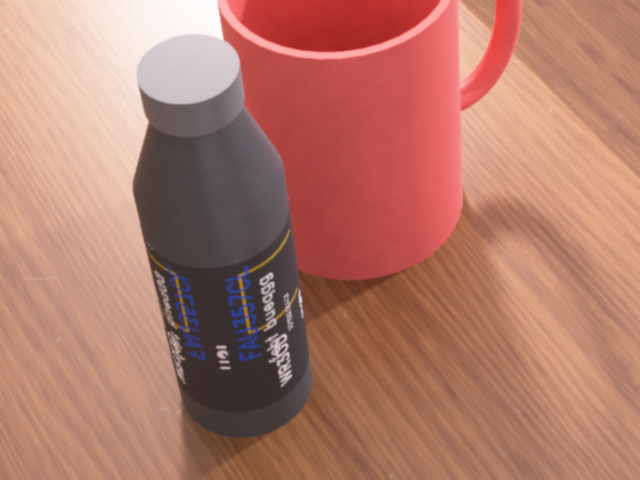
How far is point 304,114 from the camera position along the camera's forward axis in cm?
55.6

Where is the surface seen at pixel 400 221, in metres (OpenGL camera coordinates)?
(0.029, 0.007, -0.598)

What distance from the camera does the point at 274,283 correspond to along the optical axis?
52.4cm

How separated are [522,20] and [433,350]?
1.19 meters

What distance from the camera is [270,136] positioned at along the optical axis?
574mm

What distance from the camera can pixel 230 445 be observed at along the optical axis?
571 millimetres

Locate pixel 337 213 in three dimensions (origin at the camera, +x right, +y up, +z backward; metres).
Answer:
(0.006, 0.009, -0.590)

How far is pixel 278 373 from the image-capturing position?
0.55 metres

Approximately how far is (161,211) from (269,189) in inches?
1.30

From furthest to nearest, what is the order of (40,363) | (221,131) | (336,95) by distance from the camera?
(40,363) → (336,95) → (221,131)

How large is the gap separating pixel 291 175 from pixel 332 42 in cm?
7.5

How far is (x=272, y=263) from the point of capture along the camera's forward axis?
0.52 metres

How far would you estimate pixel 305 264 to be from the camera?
0.62m

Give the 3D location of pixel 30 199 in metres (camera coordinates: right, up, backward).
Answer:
(-0.115, 0.016, -0.658)

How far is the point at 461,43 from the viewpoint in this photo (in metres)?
0.70

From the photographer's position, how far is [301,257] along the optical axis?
0.61 meters

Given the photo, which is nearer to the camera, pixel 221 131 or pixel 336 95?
pixel 221 131

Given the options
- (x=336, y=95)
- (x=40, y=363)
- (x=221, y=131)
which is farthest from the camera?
(x=40, y=363)

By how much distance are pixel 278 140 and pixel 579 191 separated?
0.13 metres

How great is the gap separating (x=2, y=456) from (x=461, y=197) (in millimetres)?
197

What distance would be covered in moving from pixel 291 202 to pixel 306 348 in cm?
5.7
